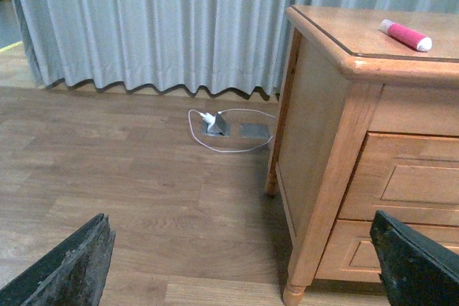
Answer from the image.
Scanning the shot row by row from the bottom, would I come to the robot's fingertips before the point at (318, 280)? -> No.
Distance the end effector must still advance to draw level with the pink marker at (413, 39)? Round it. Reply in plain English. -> The gripper's remaining advance to be level with the pink marker at (413, 39) is 13in.
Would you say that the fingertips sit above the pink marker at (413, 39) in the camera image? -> No.
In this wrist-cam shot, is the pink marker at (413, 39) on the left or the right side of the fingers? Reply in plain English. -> Relative to the end effector, the pink marker at (413, 39) falls on the right.
